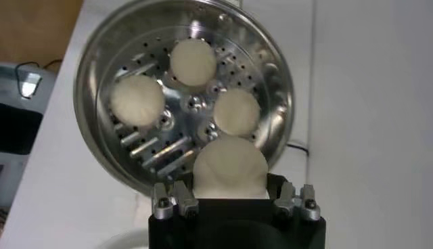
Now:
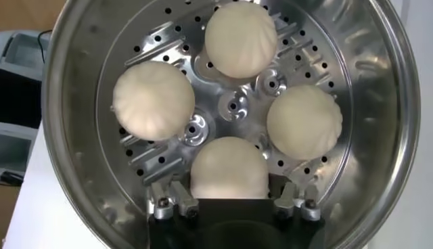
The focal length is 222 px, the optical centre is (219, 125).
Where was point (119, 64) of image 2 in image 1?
[112, 78]
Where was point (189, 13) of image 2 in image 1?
[159, 46]
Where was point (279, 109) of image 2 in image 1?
[219, 102]
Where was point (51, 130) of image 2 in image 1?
[78, 112]
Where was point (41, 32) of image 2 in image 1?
[18, 64]
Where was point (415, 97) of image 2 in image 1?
[292, 89]
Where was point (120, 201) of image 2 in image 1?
[116, 165]
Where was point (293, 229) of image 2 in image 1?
on the gripper
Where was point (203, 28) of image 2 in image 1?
[168, 55]
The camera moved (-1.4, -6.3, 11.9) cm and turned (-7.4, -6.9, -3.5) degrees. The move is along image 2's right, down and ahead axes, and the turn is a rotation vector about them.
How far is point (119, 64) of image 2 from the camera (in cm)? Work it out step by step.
Match in image 1: (112, 78)
Lens distortion: small
With the camera's turn undone = (112, 78) rotated by (7.4, 6.9, 3.5) degrees = (144, 44)
Disparity in x = 144 - 119 = 25 px
Pixels from centre = 144 - 219 = -75 px
Depth = (focal length · move right - pixels from centre · move ahead) / disparity = (222 · (-1.4) - (-75) · 11.9) / 25 = (-310.8 - (-892.5)) / 25 = 581.7 / 25 = 23.3 cm
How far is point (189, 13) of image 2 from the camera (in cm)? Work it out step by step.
Match in image 1: (159, 46)
Lens distortion: small
With the camera's turn undone = (159, 46) rotated by (7.4, 6.9, 3.5) degrees = (190, 11)
Disparity in y = 11 - 13 = -2 px, too small to triangulate
Estimated depth ≈ 24.3 cm
